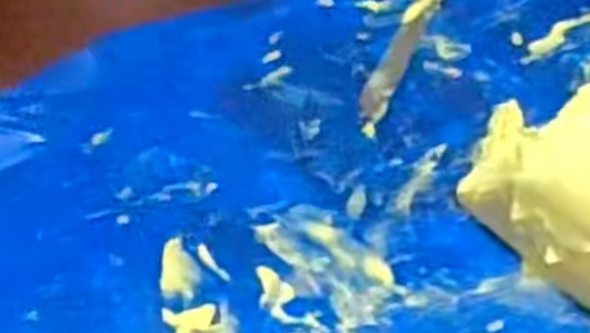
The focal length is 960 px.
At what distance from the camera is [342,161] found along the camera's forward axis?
0.698 meters

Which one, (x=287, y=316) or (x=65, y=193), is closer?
(x=287, y=316)

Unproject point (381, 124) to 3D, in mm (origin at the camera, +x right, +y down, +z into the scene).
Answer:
(63, -32, 718)

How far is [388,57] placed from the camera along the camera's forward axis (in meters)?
0.764

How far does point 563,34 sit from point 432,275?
260mm

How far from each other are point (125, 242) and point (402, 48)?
0.904 feet

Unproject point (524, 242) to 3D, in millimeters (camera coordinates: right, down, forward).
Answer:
(141, 47, 608)

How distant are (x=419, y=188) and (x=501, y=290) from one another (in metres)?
0.097

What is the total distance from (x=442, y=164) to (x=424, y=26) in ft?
0.470

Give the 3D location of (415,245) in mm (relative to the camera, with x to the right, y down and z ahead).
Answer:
(79, 52, 647)

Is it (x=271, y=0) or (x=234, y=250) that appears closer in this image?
(x=234, y=250)

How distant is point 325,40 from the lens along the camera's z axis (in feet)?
2.560

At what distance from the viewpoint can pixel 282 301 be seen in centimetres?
61.8

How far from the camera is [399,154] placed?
0.701 metres

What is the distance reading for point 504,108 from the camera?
2.349 feet

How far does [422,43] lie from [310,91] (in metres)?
0.103

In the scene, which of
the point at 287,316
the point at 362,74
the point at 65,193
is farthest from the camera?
the point at 362,74

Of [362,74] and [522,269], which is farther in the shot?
[362,74]

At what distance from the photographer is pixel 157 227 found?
2.158ft

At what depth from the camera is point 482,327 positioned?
60.3cm

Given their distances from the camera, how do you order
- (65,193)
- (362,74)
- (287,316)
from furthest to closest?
(362,74)
(65,193)
(287,316)

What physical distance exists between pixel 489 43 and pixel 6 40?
0.477 metres

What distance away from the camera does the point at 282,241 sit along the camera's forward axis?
65.1 centimetres
